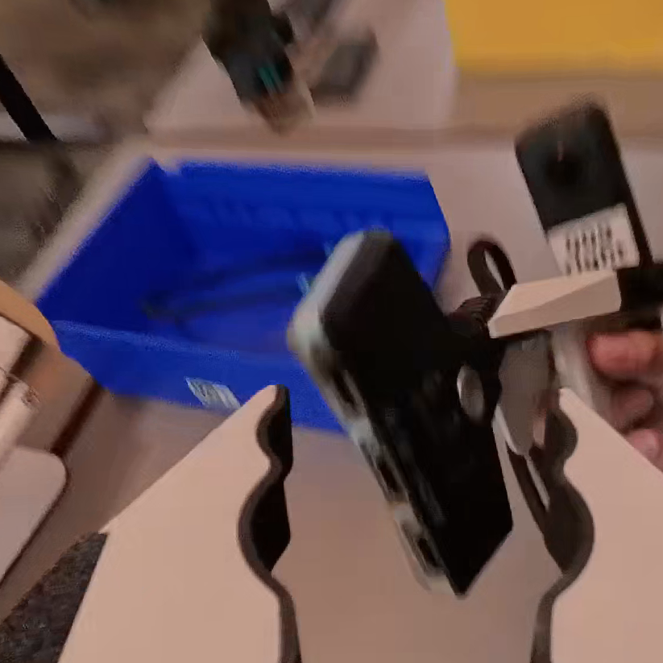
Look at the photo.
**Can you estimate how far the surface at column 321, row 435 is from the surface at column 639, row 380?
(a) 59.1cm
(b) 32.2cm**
b

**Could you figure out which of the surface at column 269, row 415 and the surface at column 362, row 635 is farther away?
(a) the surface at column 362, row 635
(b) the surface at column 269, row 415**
a

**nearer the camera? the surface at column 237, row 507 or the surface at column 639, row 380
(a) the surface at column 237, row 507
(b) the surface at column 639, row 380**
a

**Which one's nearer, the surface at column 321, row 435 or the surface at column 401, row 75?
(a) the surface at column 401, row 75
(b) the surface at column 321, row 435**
b

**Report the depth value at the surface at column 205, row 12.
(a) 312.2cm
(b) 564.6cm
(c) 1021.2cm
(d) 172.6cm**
a

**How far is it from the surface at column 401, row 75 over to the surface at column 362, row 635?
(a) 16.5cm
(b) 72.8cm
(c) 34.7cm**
b

